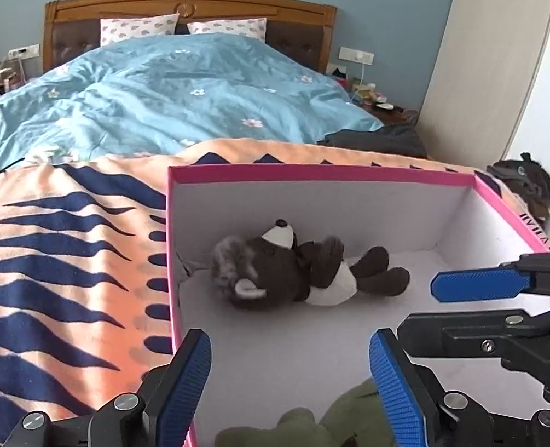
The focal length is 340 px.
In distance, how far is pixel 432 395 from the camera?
72 mm

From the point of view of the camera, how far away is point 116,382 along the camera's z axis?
0.625 feet

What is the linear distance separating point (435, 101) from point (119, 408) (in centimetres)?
251.1

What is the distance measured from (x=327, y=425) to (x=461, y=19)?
2.47 meters

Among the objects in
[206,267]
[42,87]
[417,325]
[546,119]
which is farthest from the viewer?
[546,119]

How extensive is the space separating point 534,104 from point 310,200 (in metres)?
1.81

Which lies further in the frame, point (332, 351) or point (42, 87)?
point (42, 87)

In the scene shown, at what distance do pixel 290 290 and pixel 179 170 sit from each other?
11.2 centimetres

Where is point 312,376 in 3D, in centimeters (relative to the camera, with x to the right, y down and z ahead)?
(2.6, 10.8, 22.0)

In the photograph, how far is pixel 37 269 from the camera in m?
0.25

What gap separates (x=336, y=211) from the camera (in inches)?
10.96

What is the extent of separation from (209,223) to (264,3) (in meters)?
1.90

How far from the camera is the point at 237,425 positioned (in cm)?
18.3

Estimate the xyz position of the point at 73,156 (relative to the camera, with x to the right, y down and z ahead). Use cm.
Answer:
(-40.6, -14.2, 58.5)

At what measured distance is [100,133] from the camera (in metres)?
0.68

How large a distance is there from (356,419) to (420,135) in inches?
98.36

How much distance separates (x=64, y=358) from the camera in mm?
195

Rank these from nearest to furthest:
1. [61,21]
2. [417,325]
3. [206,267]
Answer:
[417,325] → [206,267] → [61,21]

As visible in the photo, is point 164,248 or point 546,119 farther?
point 546,119

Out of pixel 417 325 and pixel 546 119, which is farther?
pixel 546 119

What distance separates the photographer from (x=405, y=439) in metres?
0.07

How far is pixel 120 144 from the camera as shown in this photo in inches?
25.45

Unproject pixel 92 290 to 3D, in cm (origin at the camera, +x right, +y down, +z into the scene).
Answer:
(-15.2, 5.2, 24.7)
